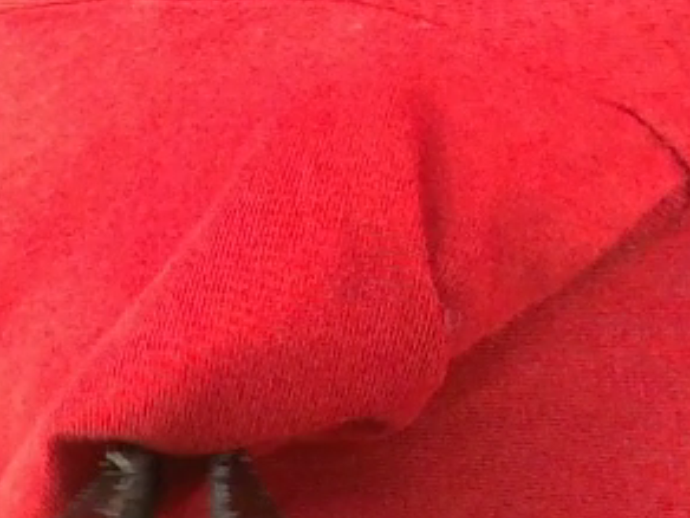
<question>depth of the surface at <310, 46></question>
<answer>About 13.9 cm.</answer>
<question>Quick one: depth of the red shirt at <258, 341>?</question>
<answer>About 13.0 cm.</answer>
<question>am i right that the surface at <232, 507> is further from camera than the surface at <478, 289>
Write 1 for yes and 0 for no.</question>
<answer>0</answer>
